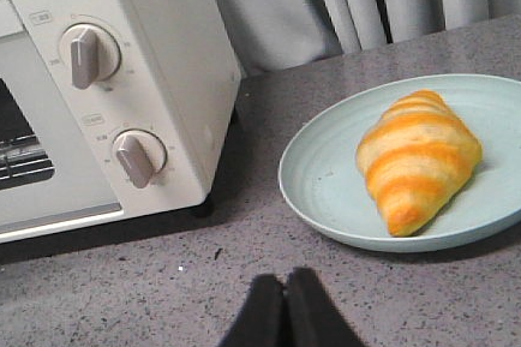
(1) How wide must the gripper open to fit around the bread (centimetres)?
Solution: 7.8 cm
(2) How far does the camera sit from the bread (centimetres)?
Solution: 37.0 cm
